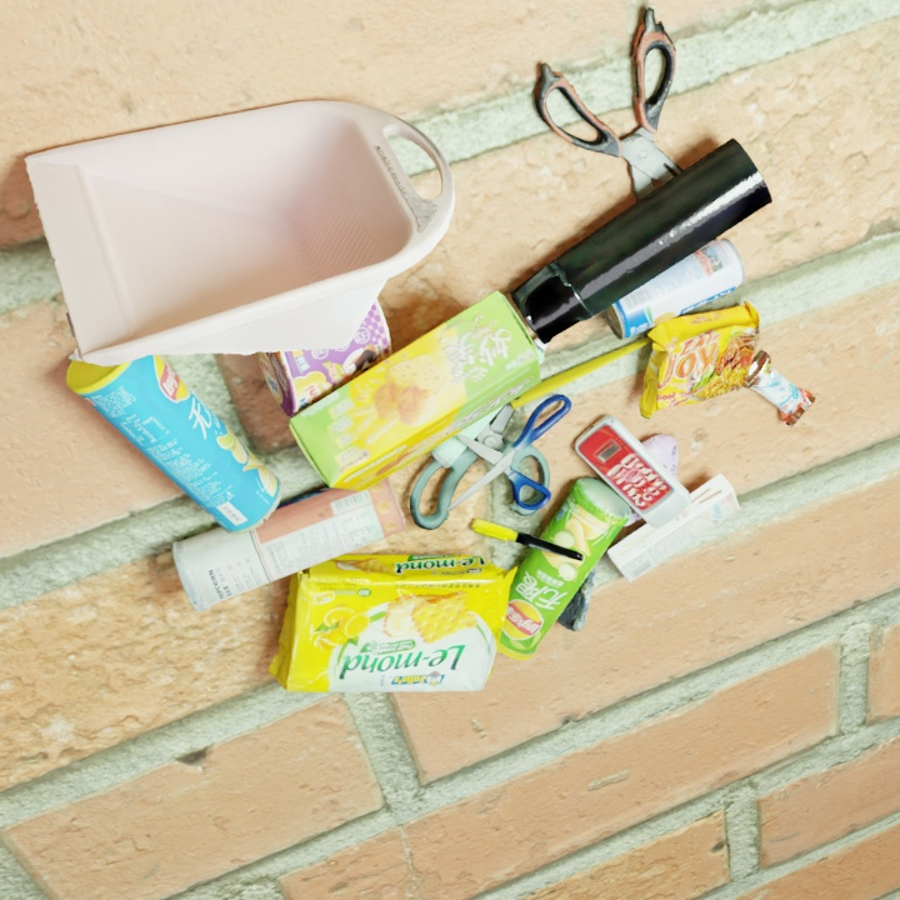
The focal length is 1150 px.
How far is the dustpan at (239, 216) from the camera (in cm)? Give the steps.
Opposite edges: (55, 270), (453, 197)
Actual size across the line of sight ≈ 29.2 cm
Apparent size = sqrt((453 - 55)^2 + (270 - 197)^2) = 405 px
Depth = focal length * actual size / apparent size = 1150 * 29.2 / 405 = 82.9 cm
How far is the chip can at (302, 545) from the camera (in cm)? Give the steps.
Opposite edges: (180, 581), (394, 495)
Actual size across the line of sight ≈ 22.3 cm
Apparent size = sqrt((394 - 180)^2 + (581 - 495)^2) = 231 px
Depth = focal length * actual size / apparent size = 1150 * 22.3 / 231 = 111.0 cm
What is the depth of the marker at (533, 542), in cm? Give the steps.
Opposite edges: (470, 523), (582, 558)
Actual size across the line of sight ≈ 12.5 cm
Apparent size = sqrt((582 - 470)^2 + (558 - 523)^2) = 117 px
Depth = focal length * actual size / apparent size = 1150 * 12.5 / 117 = 122.9 cm
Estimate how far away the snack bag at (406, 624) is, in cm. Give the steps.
Opposite edges: (282, 622), (503, 625)
Actual size across the line of sight ≈ 23.2 cm
Apparent size = sqrt((503 - 282)^2 + (625 - 622)^2) = 221 px
Depth = focal length * actual size / apparent size = 1150 * 23.2 / 221 = 120.7 cm
